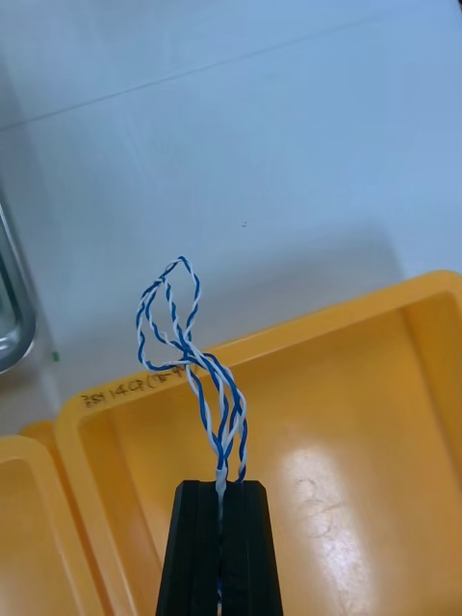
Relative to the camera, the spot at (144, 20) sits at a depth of 324 mm.
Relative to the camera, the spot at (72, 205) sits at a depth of 315 mm.
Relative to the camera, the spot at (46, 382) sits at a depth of 311 mm.
